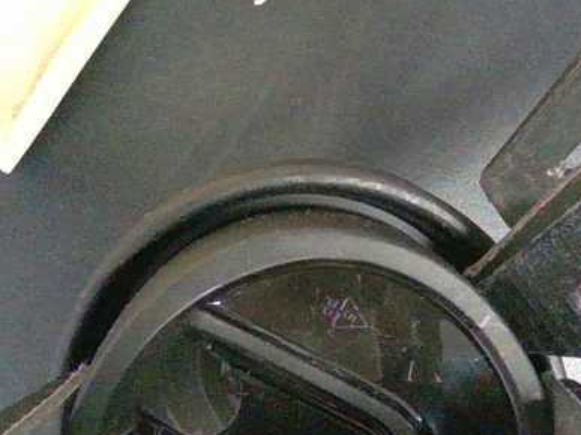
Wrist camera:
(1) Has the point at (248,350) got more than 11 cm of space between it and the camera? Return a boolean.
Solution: false
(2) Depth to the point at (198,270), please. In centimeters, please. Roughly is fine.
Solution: Close to 8 cm.
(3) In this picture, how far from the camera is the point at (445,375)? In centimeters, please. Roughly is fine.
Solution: It's roughly 9 cm from the lens.
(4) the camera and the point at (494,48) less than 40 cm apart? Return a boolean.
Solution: true
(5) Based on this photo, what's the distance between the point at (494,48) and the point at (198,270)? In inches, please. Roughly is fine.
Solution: Somewhere around 6 in.
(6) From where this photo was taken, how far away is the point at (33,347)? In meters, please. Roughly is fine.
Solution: About 0.19 m from the camera.
